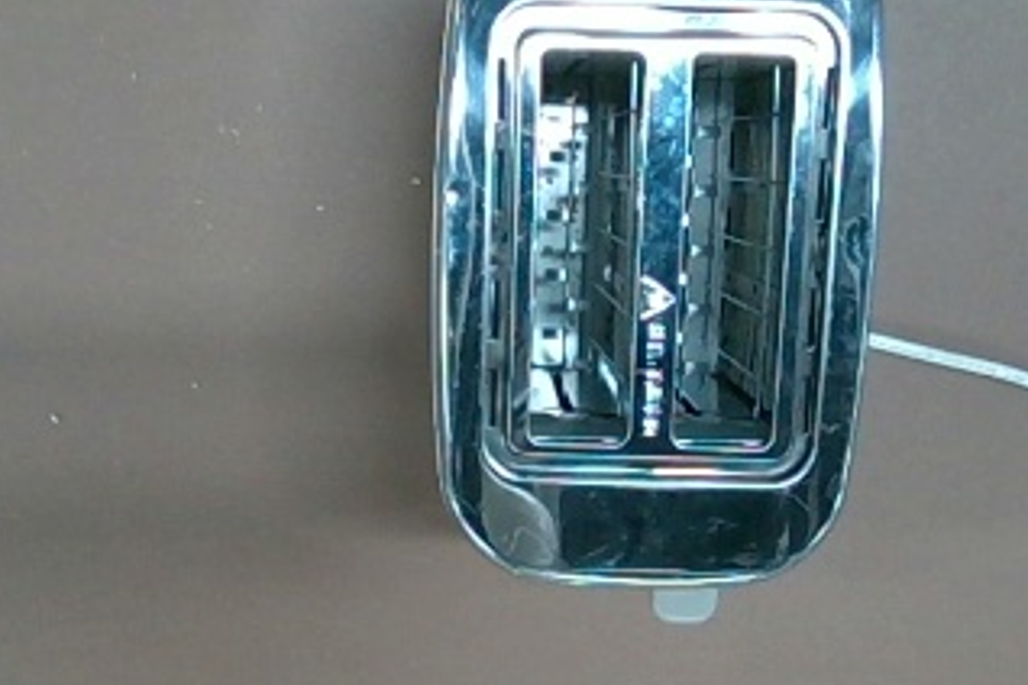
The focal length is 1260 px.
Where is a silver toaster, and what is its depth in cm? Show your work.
Position in the image: (661, 315)
Endpoints: (433, 235), (875, 252)
Span in pixels = √((875 - 433)² + (252 - 235)²) = 442 px
Real span ≈ 15.7 cm
Depth = focal length · real span / span in pixels = 1260 · 15.7 / 442 = 44.8 cm
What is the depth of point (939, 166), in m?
0.613
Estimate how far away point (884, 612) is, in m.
0.652
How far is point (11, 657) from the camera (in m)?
0.656
